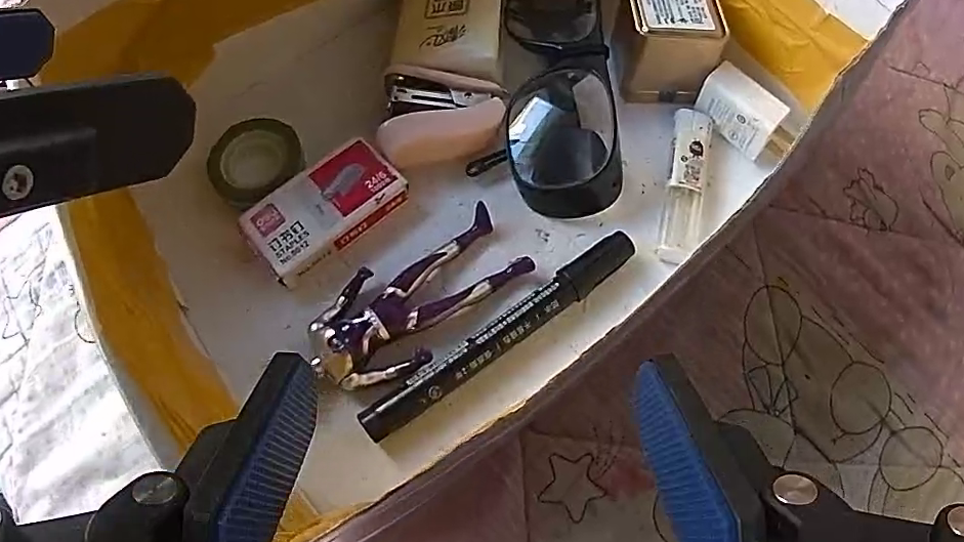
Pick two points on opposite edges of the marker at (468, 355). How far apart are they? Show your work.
True size ≈ 13.6 cm
Edge pixels: (365, 429), (631, 241)
Apparent size = sqrt((631 - 365)^2 + (429 - 241)^2) = 326 px
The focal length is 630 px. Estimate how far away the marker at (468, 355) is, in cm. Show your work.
Distance = focal length * true size / apparent size = 630 * 13.6 / 326 = 26.3 cm
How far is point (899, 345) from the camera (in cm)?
25.2
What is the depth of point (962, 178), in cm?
29.8
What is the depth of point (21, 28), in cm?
12.6
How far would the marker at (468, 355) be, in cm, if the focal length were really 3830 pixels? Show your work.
Distance = focal length * true size / apparent size = 3830 * 13.6 / 326 = 159.8 cm
